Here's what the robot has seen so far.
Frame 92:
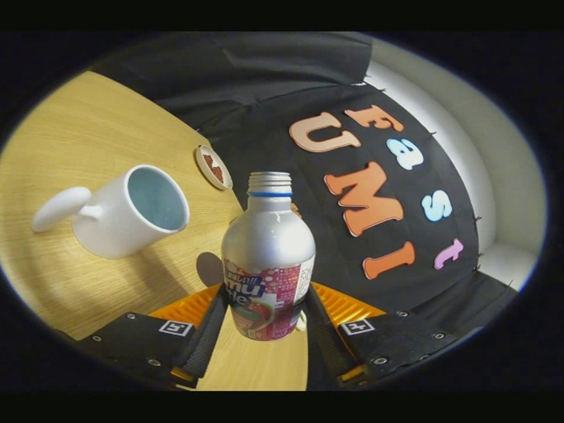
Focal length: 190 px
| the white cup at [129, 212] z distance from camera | 0.101 m |
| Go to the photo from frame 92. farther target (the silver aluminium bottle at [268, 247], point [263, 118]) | Point [263, 118] |
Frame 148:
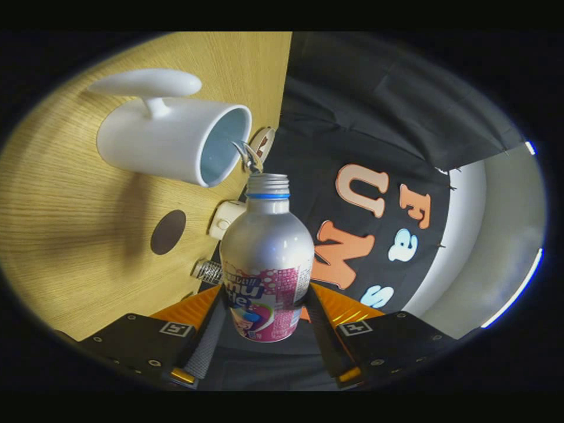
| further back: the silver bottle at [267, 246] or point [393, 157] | Point [393, 157] |
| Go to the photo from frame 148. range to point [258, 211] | 0.116 m |
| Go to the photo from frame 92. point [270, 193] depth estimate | 0.113 m |
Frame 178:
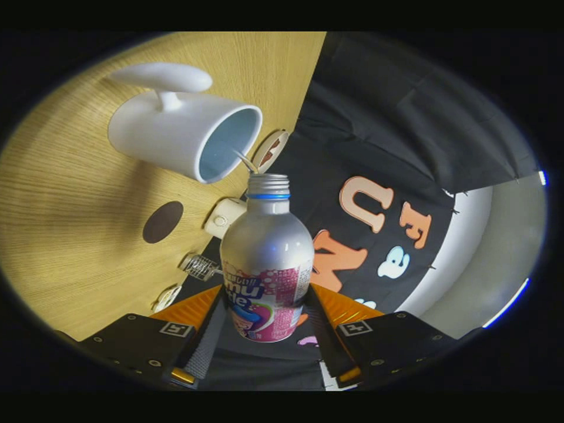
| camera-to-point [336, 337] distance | 0.068 m |
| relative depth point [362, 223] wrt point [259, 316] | 0.632 m |
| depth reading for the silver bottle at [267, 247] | 0.105 m |
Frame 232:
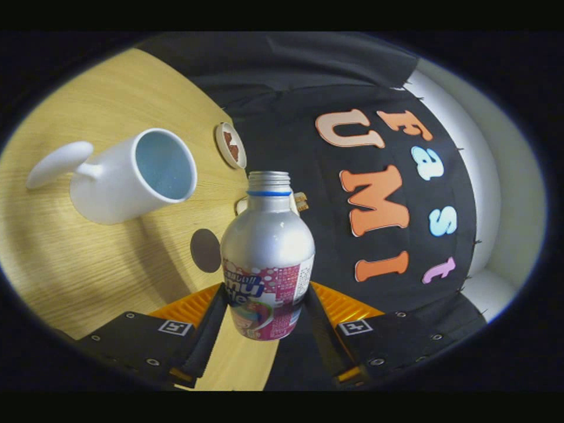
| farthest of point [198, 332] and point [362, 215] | Point [362, 215] |
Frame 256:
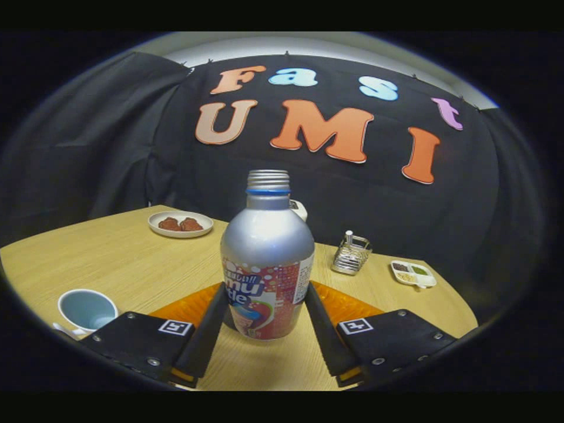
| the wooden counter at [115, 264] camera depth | 0.251 m |
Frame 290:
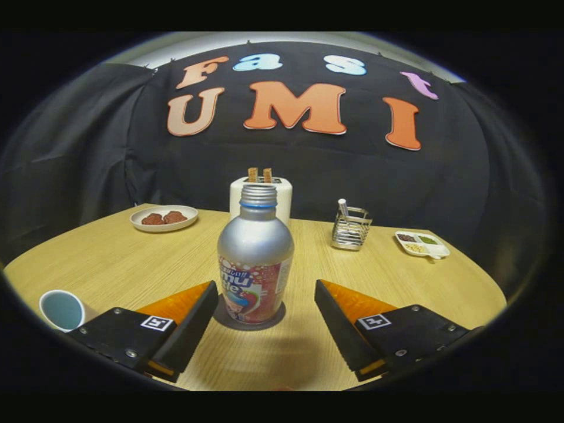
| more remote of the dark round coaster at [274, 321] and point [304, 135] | Point [304, 135] |
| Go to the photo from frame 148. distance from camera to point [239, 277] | 0.109 m |
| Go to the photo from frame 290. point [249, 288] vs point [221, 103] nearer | Point [249, 288] |
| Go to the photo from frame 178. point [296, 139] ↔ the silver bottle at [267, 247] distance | 0.743 m |
